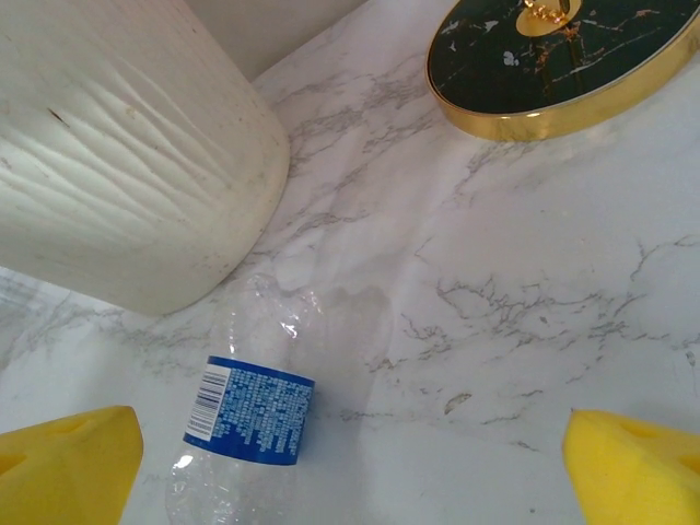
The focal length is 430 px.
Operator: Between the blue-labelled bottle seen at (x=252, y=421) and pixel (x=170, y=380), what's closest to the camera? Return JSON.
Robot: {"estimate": "blue-labelled bottle seen at (x=252, y=421)"}
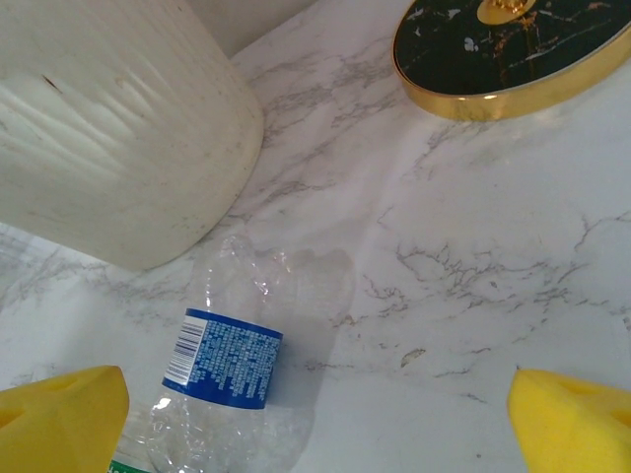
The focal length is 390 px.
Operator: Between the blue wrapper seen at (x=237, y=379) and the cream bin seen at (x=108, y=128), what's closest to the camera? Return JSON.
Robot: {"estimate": "blue wrapper"}
